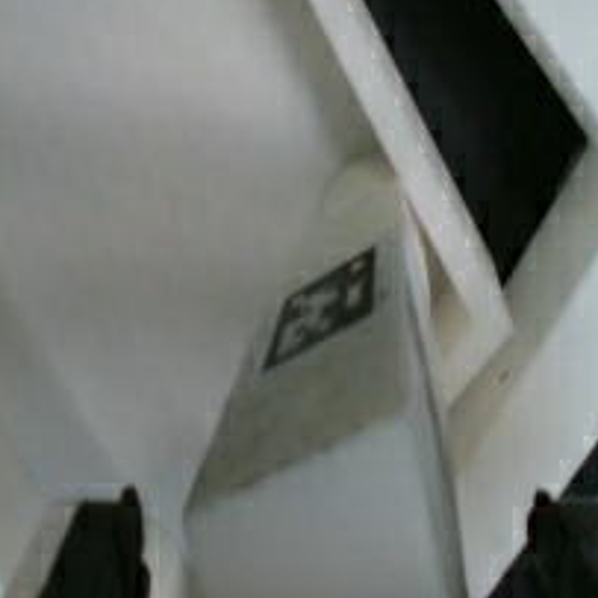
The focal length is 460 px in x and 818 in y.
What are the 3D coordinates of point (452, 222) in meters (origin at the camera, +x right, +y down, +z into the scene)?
(0.038, -0.011, 0.116)

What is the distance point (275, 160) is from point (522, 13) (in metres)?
0.07

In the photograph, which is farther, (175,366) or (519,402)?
(175,366)

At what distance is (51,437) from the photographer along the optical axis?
176 millimetres

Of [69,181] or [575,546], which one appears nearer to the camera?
[575,546]

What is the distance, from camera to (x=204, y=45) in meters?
0.14

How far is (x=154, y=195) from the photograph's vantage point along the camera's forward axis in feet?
0.49

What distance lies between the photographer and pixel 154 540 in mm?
173

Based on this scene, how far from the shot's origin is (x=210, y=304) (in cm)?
15.3

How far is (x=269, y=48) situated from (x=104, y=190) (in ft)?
0.20

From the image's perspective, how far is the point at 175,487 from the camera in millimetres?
171

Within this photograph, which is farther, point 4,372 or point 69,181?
point 4,372

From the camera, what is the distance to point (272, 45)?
0.13 meters

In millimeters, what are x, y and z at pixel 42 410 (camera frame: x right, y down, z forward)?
(-95, 23, 174)

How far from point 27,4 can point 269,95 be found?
0.08 meters

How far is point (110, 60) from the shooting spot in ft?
0.47

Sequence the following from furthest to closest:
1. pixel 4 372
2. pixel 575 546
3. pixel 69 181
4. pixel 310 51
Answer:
pixel 4 372 > pixel 69 181 > pixel 310 51 > pixel 575 546

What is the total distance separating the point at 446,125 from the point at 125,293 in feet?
0.35

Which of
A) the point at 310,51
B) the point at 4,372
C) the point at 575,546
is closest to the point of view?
the point at 575,546

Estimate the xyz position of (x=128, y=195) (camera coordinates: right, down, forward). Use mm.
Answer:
(-55, -19, 151)

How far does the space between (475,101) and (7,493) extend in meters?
0.18

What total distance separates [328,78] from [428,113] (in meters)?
0.03

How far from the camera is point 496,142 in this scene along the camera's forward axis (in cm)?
12.7
